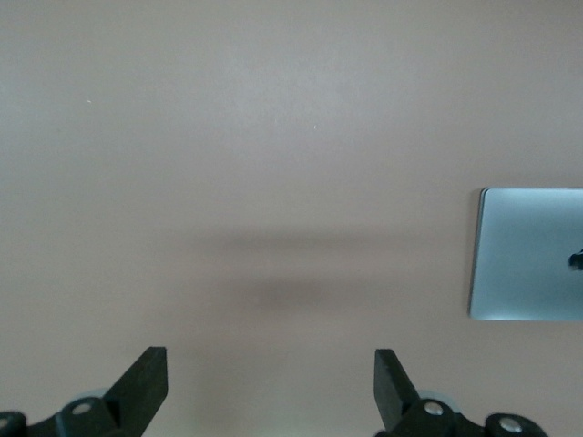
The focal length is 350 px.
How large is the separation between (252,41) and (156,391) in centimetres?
47.1

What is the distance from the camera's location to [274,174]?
0.521 metres

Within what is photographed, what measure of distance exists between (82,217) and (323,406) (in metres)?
0.495

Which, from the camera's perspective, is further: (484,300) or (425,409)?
(484,300)

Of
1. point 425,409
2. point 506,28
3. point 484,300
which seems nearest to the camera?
point 425,409

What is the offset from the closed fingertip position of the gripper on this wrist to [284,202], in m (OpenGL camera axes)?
(-0.004, 0.092, -0.365)

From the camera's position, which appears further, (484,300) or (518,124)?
(484,300)

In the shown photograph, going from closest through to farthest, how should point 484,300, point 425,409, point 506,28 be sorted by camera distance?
point 425,409, point 506,28, point 484,300

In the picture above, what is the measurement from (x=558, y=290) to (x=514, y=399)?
198 millimetres

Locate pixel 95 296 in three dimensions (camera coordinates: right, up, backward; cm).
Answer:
(-31.9, -11.8, -56.1)

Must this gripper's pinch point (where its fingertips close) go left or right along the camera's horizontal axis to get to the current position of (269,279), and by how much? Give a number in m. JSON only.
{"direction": "left", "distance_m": 0.029}

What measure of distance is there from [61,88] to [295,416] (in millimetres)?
628

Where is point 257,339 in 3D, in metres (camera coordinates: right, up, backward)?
(-0.060, -0.189, -0.571)

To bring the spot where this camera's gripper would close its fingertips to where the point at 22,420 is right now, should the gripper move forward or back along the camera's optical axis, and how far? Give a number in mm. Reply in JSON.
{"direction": "back", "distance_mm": 67}

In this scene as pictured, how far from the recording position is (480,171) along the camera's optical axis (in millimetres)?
516

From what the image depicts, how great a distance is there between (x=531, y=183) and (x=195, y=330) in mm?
564

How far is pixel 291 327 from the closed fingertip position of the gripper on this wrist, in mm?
416

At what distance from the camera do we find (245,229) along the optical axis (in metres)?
0.537

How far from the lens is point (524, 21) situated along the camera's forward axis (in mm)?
476

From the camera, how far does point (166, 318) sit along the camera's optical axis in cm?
56.6

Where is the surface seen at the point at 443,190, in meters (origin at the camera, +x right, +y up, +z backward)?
(0.221, 0.047, -0.522)

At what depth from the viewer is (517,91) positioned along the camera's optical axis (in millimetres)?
494

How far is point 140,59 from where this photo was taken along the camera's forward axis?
19.40 inches

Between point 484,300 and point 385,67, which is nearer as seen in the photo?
point 385,67

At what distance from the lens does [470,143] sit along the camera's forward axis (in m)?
0.509

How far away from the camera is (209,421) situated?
0.601 m

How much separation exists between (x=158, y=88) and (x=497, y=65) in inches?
18.81
